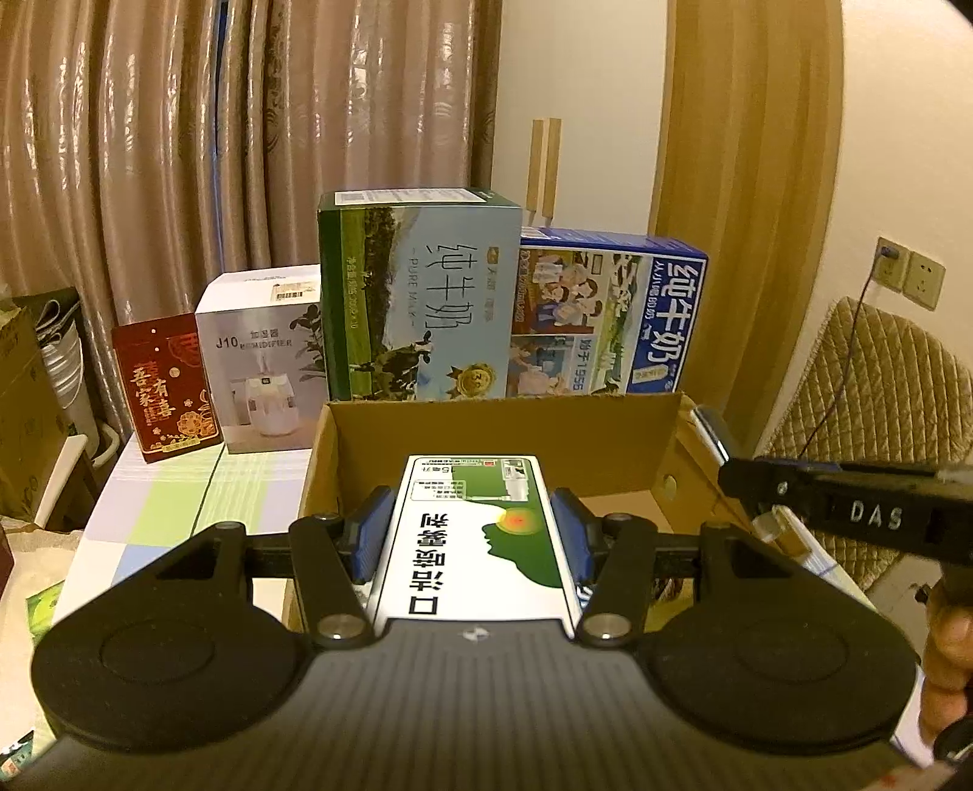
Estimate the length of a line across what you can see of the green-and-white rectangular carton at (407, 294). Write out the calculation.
Physical size ≈ 19.9 cm
Edge pixels: (322, 294), (514, 294)
Size in the image = 514 − 322 = 192 px
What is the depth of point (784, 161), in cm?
61.1
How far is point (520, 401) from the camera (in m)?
0.383
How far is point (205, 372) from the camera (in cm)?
42.0
